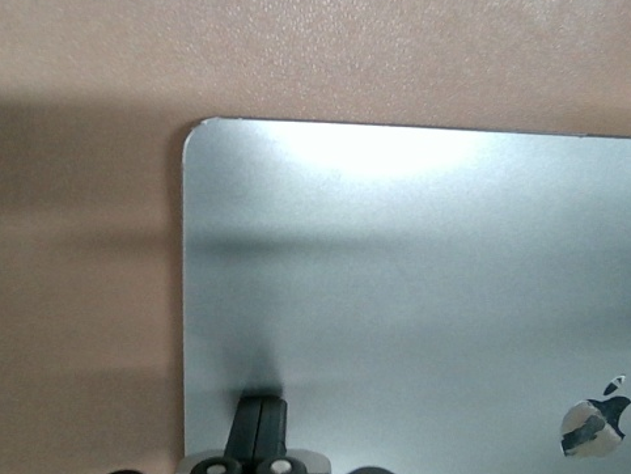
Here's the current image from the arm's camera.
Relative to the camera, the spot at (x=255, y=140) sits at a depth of 14.0 cm.
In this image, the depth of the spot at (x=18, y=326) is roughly 14.3 cm.
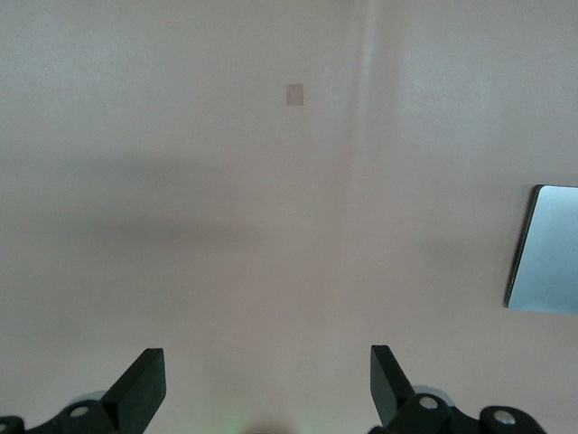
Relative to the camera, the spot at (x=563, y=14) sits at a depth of 46.4 cm.
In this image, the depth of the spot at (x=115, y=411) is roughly 11.2 cm.
